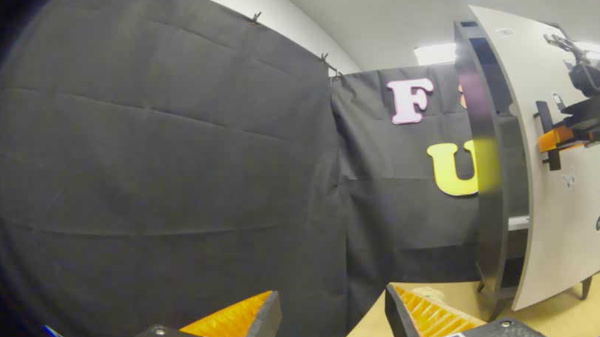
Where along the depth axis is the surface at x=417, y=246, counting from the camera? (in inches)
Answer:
I'd say 44.2 inches.
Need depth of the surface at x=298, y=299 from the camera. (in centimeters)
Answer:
It's about 96.8 centimeters away.
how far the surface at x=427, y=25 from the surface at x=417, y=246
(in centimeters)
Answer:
I get 296.7 centimeters.
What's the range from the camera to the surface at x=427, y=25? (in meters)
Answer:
2.205 meters from the camera.
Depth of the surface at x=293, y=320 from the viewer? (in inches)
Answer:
Estimated at 35.9 inches.
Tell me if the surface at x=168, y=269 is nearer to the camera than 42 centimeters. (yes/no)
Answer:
no
